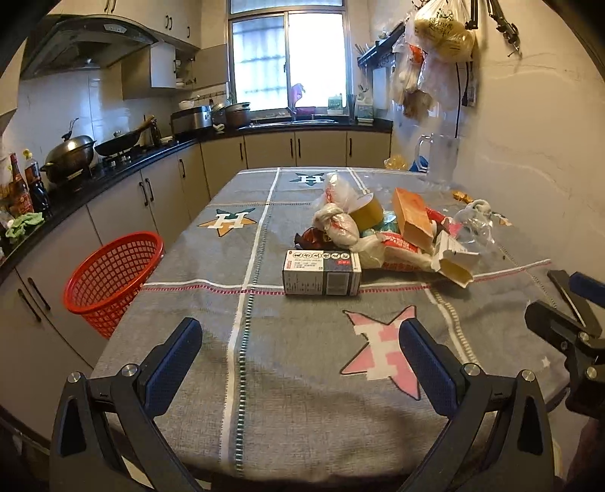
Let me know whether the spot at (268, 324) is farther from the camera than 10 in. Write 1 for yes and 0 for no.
0
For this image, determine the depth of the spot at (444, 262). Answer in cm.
Its depth is about 21.7 cm.
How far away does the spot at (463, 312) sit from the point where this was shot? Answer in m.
The camera is 0.202 m from the spot at (463, 312).
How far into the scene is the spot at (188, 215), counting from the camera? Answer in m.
Roughly 1.444 m.
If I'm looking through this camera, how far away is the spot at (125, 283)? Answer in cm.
It's 37.4 cm away.
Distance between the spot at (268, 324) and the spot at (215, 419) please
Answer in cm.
I'd say 10.1 cm.
